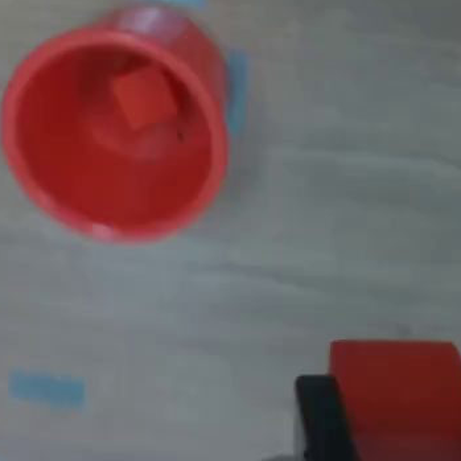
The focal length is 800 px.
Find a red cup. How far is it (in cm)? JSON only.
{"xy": [110, 132], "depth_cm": 40.2}
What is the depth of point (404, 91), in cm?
38.6
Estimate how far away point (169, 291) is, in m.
0.45
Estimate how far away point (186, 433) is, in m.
0.49
